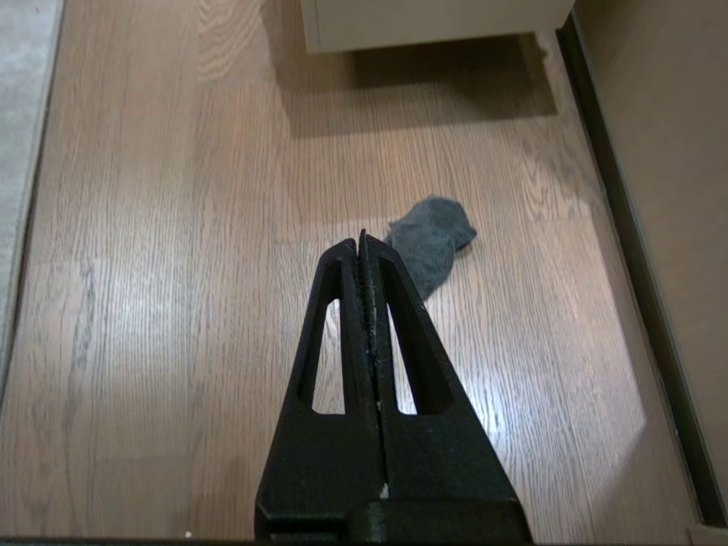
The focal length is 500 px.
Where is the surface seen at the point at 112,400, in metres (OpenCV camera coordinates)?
(-0.345, 0.173, 0.659)

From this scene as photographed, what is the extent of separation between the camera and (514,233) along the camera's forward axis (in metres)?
0.76

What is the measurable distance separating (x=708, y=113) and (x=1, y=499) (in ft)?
3.16

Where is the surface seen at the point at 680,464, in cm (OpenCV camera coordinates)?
(39.0, 23.7, 65.9)

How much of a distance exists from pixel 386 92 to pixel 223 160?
0.29 m

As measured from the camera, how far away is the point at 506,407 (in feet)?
2.22

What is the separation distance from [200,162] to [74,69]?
1.034 ft

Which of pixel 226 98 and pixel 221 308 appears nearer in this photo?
pixel 221 308

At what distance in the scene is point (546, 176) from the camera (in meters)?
0.80

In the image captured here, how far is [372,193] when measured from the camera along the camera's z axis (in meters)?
0.78

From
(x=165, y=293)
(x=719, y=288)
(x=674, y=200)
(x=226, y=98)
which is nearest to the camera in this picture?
(x=719, y=288)

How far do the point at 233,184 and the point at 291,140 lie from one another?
0.393ft

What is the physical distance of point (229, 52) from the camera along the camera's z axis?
2.838ft

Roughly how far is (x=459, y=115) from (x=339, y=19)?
0.844 ft

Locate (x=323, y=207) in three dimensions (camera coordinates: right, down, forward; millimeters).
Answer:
(-64, -101, 765)

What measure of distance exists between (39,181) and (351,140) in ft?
1.67

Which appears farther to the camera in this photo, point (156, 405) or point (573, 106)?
point (573, 106)

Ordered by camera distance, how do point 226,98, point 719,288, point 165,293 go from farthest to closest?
1. point 226,98
2. point 165,293
3. point 719,288

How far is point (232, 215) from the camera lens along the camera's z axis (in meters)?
0.76

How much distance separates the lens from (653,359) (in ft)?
2.30

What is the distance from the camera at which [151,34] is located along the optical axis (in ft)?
2.87

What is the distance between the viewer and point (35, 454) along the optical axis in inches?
24.91

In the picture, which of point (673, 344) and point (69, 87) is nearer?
point (673, 344)
